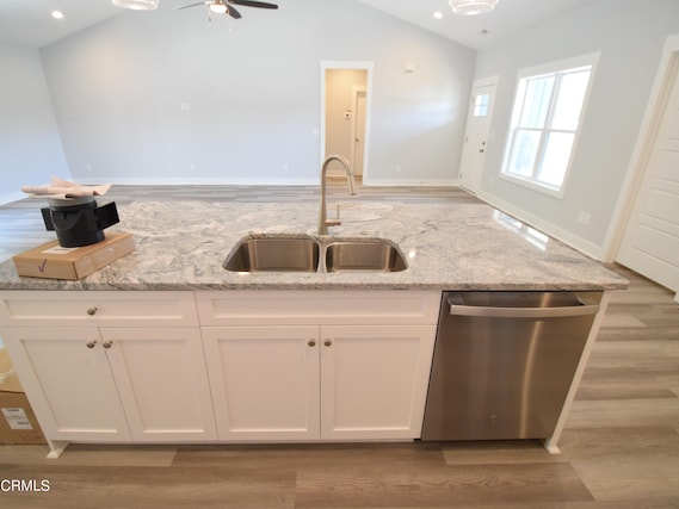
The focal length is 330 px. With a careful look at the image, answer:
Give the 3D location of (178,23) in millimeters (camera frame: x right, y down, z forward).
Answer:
(-2926, -4186, 5918)

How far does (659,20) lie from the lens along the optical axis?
2.99 meters

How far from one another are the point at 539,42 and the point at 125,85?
22.9ft

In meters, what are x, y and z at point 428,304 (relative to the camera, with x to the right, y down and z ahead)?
(0.32, 0.18, 1.21)

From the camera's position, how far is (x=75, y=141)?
21.6 feet

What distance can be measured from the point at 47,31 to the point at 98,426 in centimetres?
727

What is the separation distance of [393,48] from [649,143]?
15.0ft

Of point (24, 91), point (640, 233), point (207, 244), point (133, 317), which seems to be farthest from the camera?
point (24, 91)

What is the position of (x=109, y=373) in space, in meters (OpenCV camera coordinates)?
(-0.89, 0.46, 1.25)

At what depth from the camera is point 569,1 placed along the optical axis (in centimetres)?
382

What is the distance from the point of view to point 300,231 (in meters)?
1.60

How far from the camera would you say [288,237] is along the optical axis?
1.59 m

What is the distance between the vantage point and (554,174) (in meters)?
4.52

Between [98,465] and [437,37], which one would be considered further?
[437,37]

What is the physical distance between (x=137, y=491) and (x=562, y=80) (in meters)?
5.58

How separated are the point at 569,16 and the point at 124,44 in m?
7.05

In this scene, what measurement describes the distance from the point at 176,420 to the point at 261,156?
20.4 ft

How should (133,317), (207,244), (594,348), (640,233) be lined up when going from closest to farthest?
1. (133,317)
2. (207,244)
3. (594,348)
4. (640,233)

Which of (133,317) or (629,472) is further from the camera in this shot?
(629,472)

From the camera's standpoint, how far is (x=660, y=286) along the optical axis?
3098mm

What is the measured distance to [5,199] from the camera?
5.41 metres

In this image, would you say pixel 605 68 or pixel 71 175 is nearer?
pixel 605 68

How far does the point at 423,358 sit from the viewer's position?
1308mm
